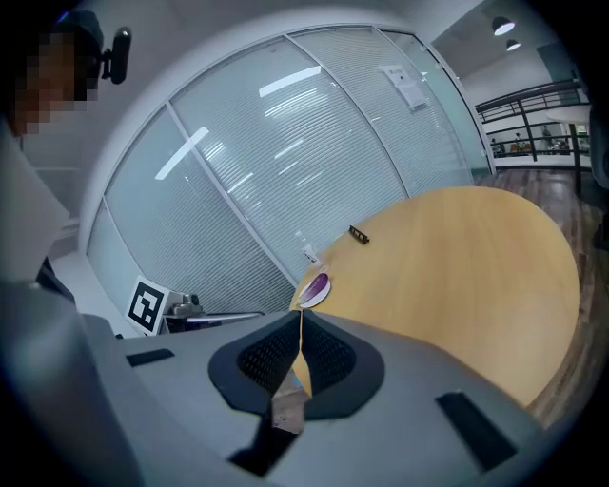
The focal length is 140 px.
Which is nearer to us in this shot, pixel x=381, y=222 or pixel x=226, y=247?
Pixel x=381, y=222
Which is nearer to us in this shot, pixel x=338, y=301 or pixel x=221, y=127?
Pixel x=338, y=301
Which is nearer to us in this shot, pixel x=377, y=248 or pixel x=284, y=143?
Pixel x=377, y=248
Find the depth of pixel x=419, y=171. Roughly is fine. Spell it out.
Ninety-one centimetres
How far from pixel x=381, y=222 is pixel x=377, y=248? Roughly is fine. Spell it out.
Twenty-five centimetres
